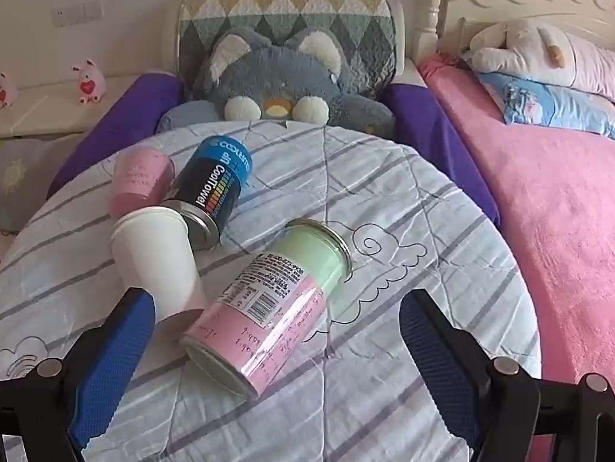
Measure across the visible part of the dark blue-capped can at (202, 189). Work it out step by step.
Actual span ~ 6.0 cm
Opposite edges: (178, 177), (234, 204)
Apparent span = sqrt((234 - 178)**2 + (204 - 177)**2) = 62 px
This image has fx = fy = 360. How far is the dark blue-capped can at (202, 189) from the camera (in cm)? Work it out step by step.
Depth = focal length * actual span / apparent span = 360 * 6.0 / 62 = 34.8 cm
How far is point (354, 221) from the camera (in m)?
0.370
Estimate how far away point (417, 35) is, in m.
1.087
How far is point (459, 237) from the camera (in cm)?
34.7
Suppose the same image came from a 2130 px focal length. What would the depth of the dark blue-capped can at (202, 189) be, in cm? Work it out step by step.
Depth = focal length * actual span / apparent span = 2130 * 6.0 / 62 = 206.1 cm
